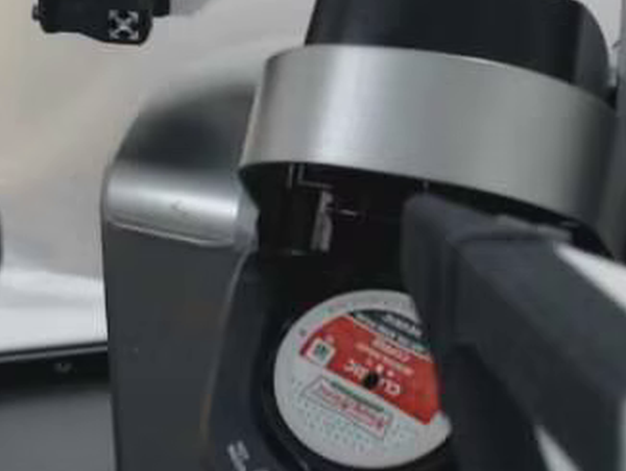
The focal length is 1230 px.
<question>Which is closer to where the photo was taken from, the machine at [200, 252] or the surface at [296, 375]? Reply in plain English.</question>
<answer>The nearer to the camera, of the machine at [200, 252] and the surface at [296, 375], is the surface at [296, 375].</answer>
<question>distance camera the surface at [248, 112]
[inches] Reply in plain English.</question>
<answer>The surface at [248, 112] lies at roughly 16.9 inches from the camera.</answer>
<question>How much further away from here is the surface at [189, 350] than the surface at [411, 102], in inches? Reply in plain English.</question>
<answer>Taking the surface at [411, 102] as the reference, the surface at [189, 350] is farther away by 4.7 inches.</answer>
